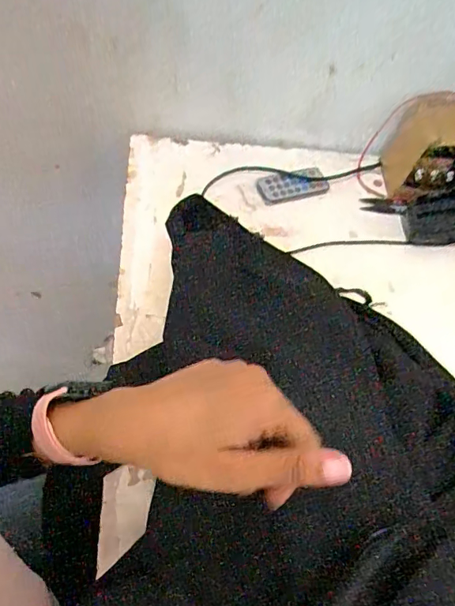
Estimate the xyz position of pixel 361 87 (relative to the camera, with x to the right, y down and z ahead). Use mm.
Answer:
(134, -216, 639)

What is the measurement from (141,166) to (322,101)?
0.717ft

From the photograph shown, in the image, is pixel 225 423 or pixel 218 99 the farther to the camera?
pixel 218 99

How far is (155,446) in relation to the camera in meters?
0.23

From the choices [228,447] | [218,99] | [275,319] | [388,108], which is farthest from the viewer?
[388,108]

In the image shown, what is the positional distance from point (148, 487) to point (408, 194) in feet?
1.51

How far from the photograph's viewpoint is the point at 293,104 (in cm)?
63.1

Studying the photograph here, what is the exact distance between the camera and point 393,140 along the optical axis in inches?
25.28

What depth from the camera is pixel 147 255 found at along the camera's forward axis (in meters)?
0.53

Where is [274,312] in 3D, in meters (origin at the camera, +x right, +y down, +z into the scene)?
(0.038, 0.019, 0.463)

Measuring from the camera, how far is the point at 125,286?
49.2 centimetres

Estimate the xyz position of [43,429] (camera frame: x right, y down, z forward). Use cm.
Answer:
(-11.7, 7.9, 25.7)

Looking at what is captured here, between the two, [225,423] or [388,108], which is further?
[388,108]

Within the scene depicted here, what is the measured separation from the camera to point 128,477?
36.1 cm

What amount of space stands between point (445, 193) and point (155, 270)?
34.8 cm

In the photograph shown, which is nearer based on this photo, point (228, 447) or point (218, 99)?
point (228, 447)

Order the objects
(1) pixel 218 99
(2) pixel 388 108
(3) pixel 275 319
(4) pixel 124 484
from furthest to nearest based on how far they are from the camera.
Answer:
(2) pixel 388 108 → (1) pixel 218 99 → (3) pixel 275 319 → (4) pixel 124 484

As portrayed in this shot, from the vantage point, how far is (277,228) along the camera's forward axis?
567 mm

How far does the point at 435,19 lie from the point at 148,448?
0.55 meters

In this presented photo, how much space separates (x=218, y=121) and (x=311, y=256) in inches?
8.01

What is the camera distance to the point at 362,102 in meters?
0.66

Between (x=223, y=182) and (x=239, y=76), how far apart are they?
0.10 m

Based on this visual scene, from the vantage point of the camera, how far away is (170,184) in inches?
23.29
